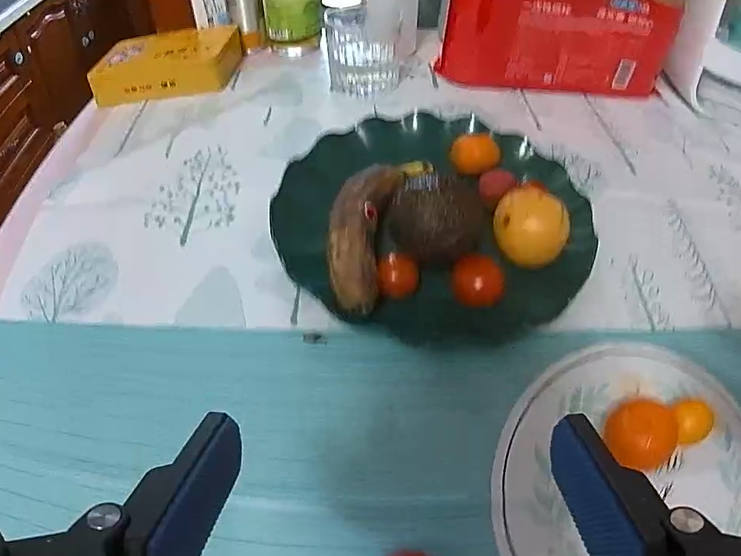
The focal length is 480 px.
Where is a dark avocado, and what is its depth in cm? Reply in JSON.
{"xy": [438, 219], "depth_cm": 29.6}
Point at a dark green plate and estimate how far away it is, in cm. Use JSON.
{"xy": [429, 317], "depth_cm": 30.8}
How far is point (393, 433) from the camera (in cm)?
26.9
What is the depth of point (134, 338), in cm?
30.1
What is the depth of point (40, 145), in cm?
121.3
